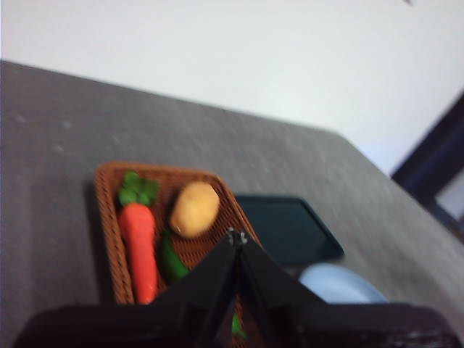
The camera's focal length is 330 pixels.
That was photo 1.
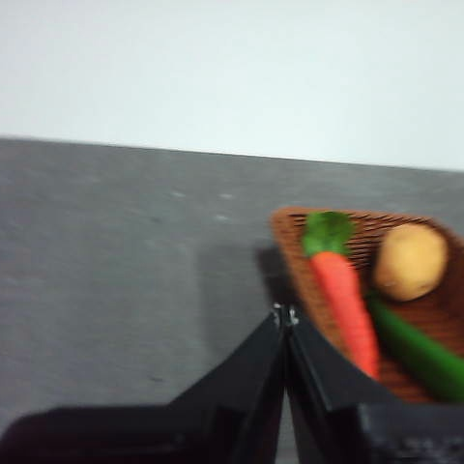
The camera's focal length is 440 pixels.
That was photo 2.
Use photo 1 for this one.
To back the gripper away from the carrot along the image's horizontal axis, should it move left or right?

right

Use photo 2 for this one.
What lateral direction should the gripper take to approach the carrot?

right

